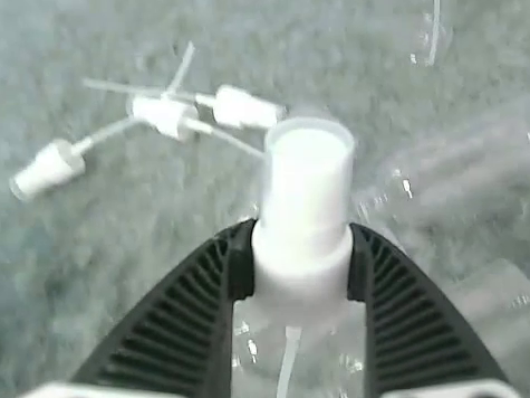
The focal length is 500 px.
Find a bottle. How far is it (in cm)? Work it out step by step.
Location: (446, 178)
Endpoints: (447, 130), (480, 214)
Size in the image = √((480 - 447)² + (214 - 130)²) = 90 px
Actual size ≈ 4.9 cm
Depth = focal length × actual size / size in the image = 500 × 4.9 / 90 = 27.2 cm
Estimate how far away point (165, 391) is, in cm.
7.9
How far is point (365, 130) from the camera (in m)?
0.291
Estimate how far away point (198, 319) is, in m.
0.097
